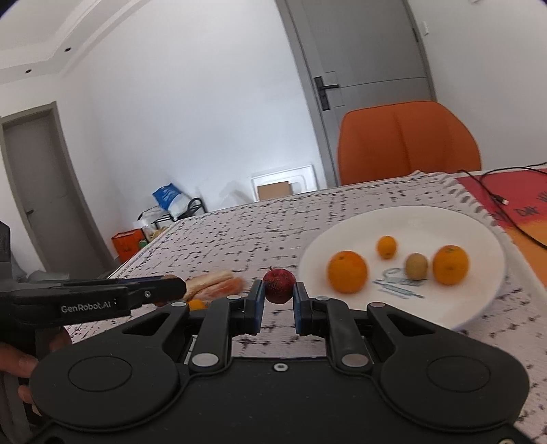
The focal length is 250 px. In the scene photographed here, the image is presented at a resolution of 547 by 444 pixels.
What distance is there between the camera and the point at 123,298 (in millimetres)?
133

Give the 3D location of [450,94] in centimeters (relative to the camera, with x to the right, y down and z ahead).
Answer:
(99.2, -77.2, 110.6)

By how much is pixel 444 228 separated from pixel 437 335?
0.239 meters

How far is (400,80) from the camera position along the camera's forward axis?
1.347m

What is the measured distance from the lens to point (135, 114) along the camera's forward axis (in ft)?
5.990

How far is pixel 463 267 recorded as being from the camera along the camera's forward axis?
0.185 metres

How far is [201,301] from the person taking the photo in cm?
27.7

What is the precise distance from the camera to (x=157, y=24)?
1423mm

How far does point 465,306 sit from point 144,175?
2.435m

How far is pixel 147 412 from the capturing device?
0.035 metres

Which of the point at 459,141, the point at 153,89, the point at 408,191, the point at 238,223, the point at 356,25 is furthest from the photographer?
the point at 153,89

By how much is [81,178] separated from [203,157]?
1.562 m

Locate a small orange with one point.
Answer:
(197,305)

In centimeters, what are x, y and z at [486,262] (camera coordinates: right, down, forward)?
(18.9, 3.4, 17.7)

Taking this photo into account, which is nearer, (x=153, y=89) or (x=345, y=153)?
(x=345, y=153)

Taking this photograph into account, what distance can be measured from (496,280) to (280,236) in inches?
12.16

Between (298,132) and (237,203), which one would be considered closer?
(298,132)

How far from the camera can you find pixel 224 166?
6.229 feet
